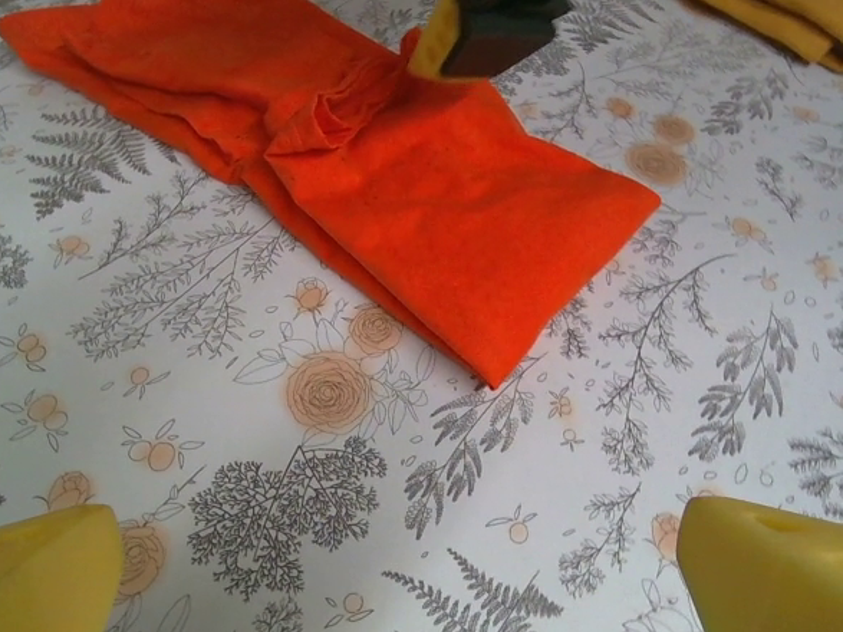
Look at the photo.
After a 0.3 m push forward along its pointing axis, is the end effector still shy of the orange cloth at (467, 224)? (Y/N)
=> N
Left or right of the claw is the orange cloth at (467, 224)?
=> right
